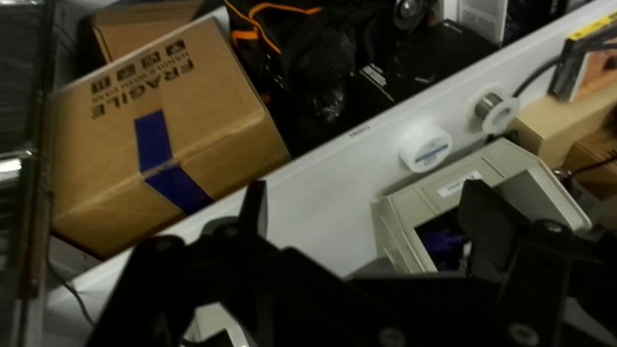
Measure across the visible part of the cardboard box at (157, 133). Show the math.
Actual size ≈ 30.7 cm
Edges: (53, 189), (252, 84)
Size in the image = √((252 - 53)² + (189 - 84)²) = 225 px
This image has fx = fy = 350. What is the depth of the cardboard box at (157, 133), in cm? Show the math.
Depth = focal length · actual size / size in the image = 350 · 30.7 / 225 = 47.8 cm
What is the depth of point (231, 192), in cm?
53.5
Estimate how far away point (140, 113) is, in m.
0.536
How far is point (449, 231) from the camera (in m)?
0.502
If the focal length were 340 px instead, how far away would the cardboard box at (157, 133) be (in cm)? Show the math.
Depth = focal length · actual size / size in the image = 340 · 30.7 / 225 = 46.4 cm
